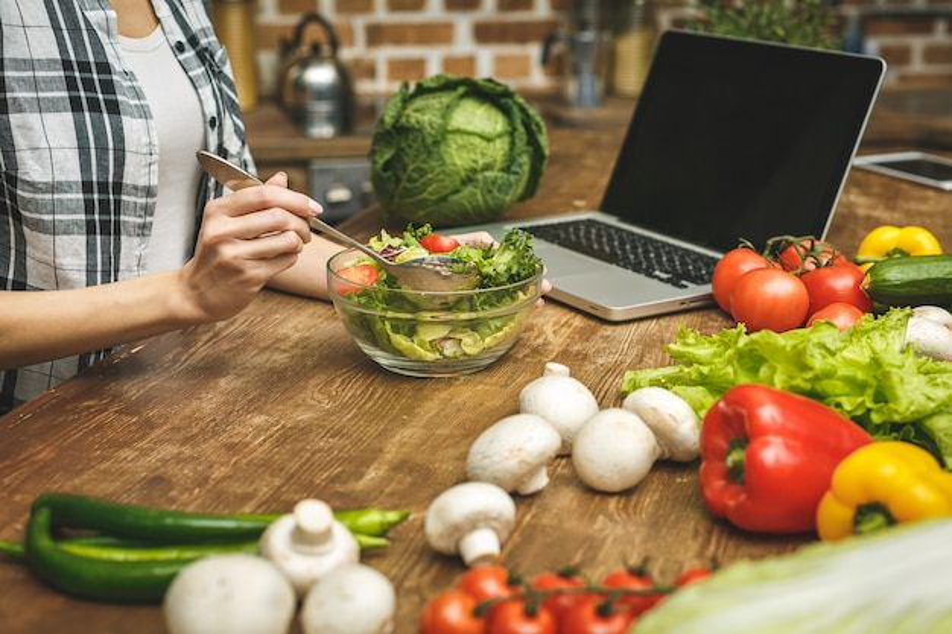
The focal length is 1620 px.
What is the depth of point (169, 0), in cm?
168.6
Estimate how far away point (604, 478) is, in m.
1.176
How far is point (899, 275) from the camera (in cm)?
145.6
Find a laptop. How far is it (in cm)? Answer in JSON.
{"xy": [709, 171], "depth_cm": 179.7}
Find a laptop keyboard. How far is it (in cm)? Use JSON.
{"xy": [630, 251], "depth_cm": 171.4}
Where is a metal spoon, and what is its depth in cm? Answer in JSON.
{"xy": [405, 269], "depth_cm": 135.5}
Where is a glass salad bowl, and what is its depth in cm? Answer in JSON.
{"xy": [428, 320], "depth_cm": 135.2}
